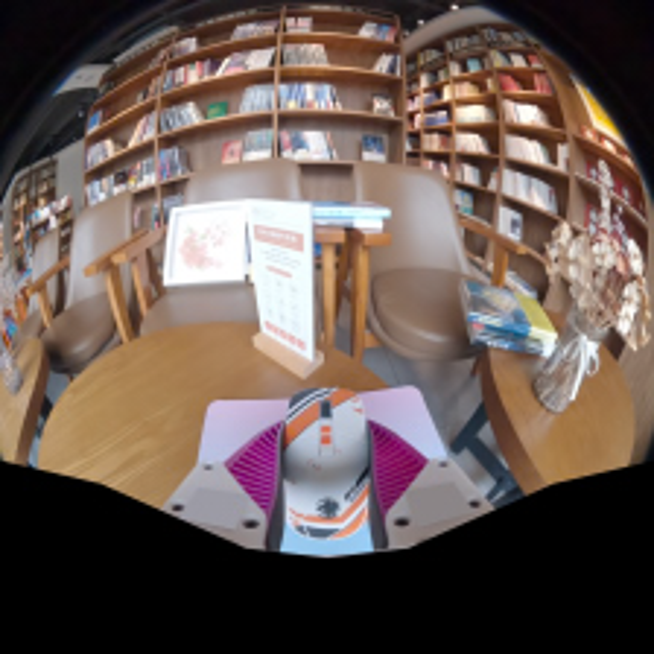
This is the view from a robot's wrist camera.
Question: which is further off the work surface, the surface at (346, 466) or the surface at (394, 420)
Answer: the surface at (346, 466)

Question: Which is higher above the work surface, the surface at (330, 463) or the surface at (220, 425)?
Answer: the surface at (330, 463)

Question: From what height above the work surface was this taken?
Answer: ~0.247 meters

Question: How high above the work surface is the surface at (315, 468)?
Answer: ~0.112 meters

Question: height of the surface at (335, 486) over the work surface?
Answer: ~0.103 meters

